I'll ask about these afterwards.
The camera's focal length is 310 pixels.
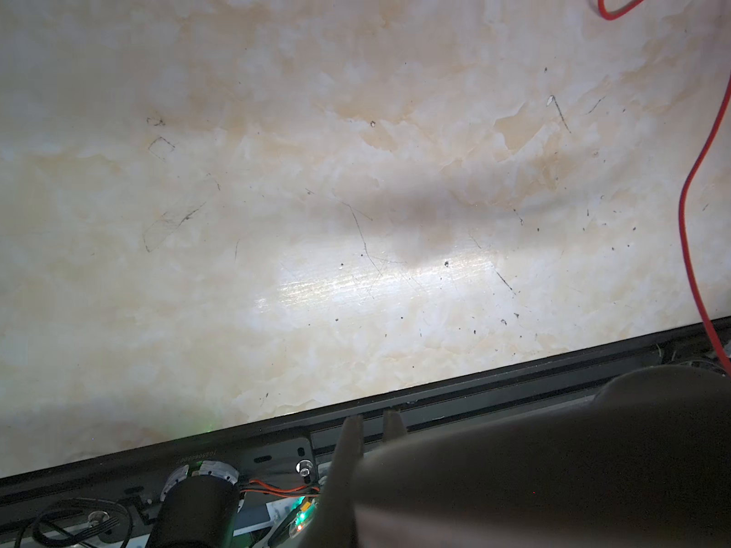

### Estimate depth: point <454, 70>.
21.6 cm.

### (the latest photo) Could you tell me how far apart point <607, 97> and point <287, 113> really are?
25.6 cm.

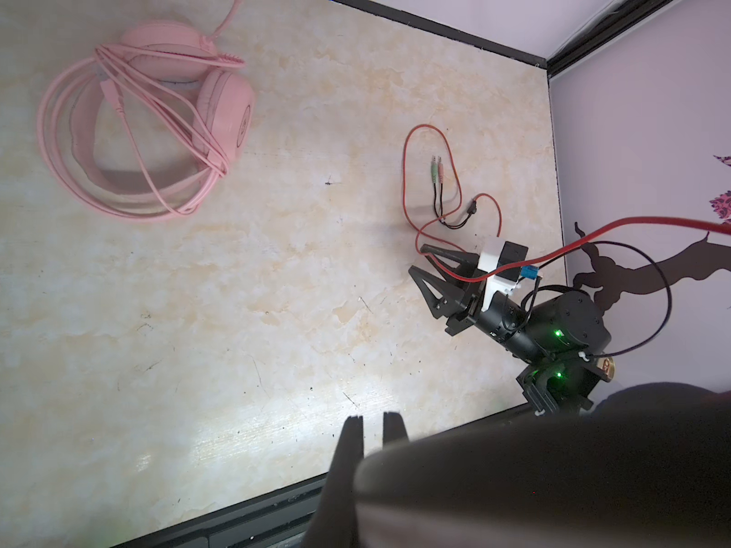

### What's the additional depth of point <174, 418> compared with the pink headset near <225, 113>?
5.8 cm.

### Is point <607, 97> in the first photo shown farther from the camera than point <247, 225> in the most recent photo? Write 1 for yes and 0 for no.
0

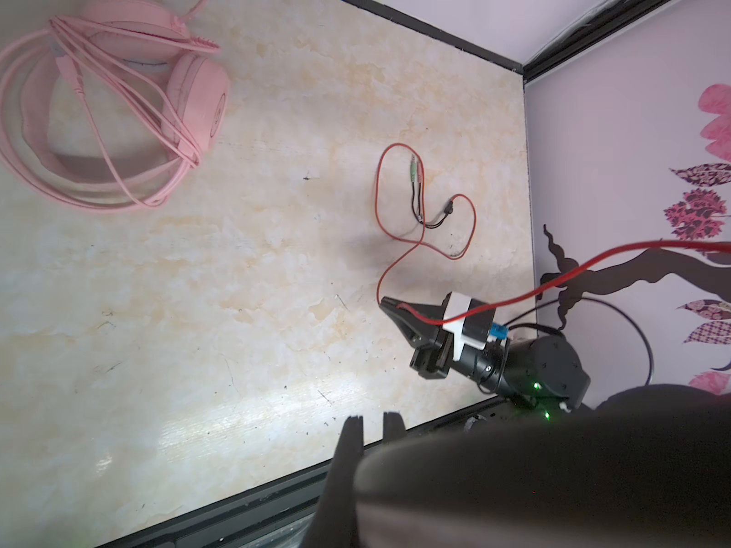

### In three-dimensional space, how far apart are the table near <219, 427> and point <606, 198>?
84.0 cm.

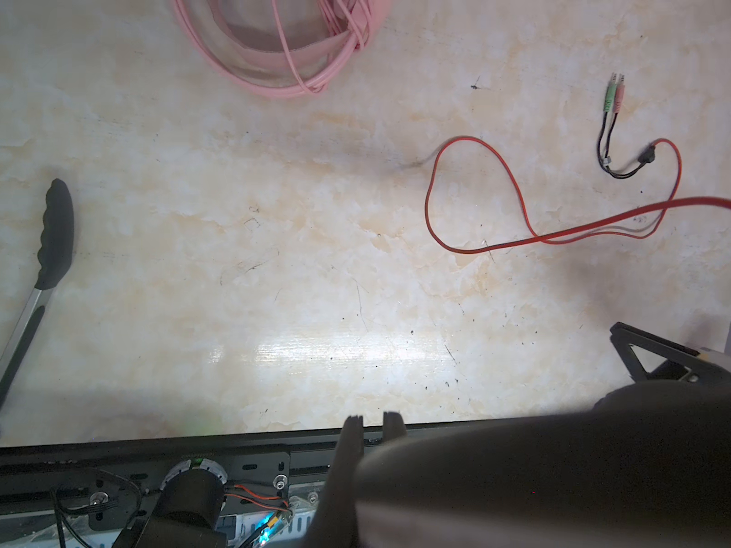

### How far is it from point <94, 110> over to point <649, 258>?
73.9 cm.

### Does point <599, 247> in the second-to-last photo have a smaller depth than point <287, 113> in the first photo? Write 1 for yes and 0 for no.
0

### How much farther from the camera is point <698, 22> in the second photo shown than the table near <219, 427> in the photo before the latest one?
10.8 cm.

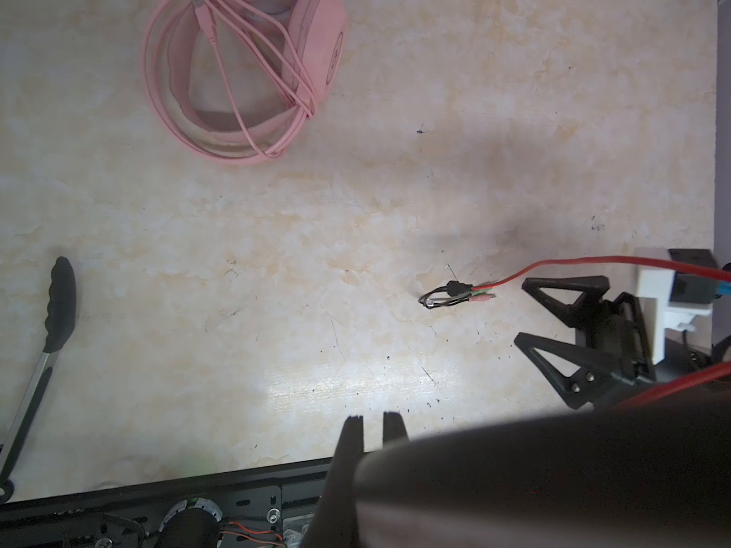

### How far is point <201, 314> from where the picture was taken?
37.3 cm.

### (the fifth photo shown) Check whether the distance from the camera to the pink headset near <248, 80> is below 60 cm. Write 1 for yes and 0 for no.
1

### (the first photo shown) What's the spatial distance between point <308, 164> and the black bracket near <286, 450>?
24.2 cm.

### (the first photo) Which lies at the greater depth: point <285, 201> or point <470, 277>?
Point <470, 277>.

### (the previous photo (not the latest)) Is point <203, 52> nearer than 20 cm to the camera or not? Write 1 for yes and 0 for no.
0

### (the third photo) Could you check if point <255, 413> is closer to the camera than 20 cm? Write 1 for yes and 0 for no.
0

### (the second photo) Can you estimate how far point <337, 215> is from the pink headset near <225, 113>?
20.6 cm.

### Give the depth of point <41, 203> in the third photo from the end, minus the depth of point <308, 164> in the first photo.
10.9 cm.

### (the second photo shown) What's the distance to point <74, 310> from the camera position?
35.6 cm.

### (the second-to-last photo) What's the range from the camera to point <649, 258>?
47.8 cm.

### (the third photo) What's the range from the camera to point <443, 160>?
61.0 cm.

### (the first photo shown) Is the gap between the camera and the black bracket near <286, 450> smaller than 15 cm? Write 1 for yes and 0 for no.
0

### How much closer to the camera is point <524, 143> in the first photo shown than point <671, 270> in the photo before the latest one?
24.8 cm.

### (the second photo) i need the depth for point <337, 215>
48.9 cm.

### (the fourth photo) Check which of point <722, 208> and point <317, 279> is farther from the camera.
Point <722, 208>.

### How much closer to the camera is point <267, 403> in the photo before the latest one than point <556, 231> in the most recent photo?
10.6 cm.

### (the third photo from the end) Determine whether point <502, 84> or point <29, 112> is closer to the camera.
Point <29, 112>.

